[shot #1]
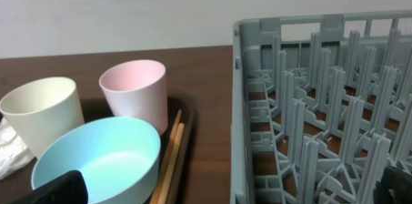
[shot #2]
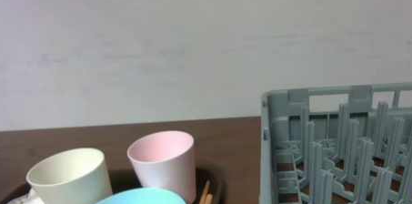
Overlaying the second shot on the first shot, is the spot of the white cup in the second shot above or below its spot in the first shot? Below
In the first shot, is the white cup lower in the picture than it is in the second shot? No
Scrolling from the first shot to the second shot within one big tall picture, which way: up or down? Up
